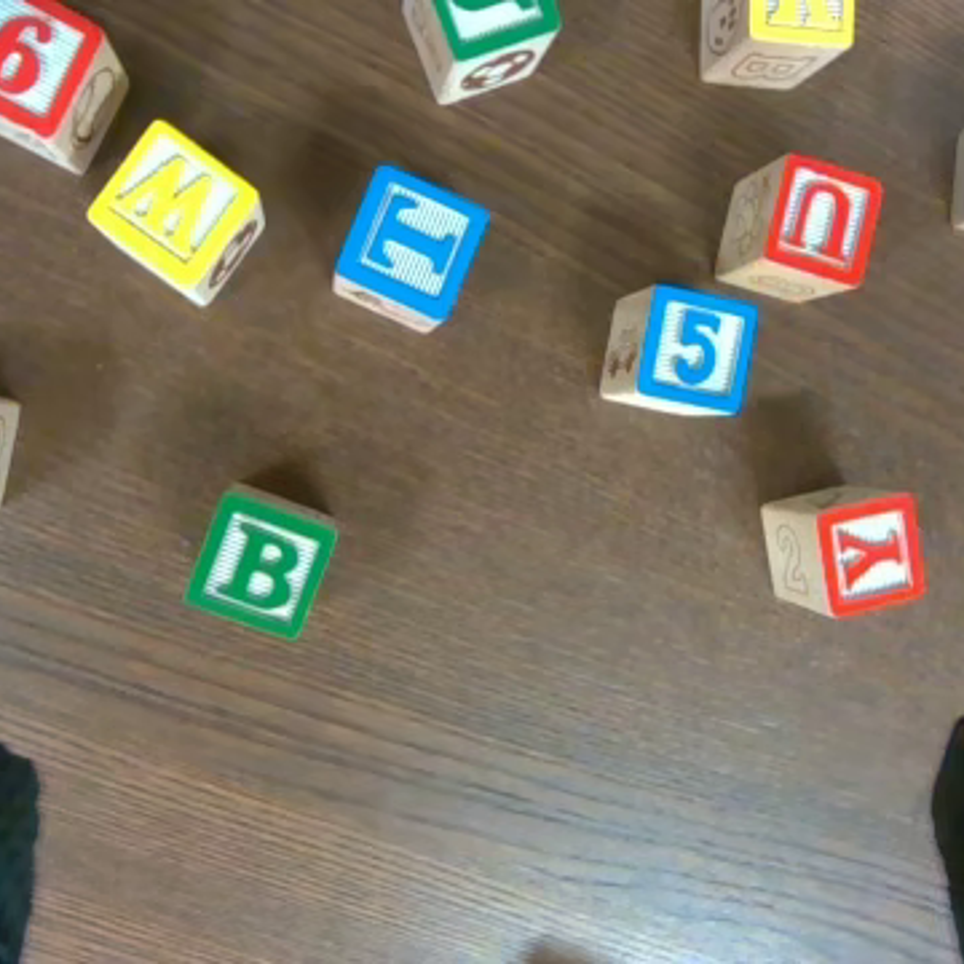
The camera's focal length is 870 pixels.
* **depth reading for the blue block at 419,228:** 21.8 cm
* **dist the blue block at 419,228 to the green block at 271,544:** 8.7 cm
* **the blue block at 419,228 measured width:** 3.1 cm
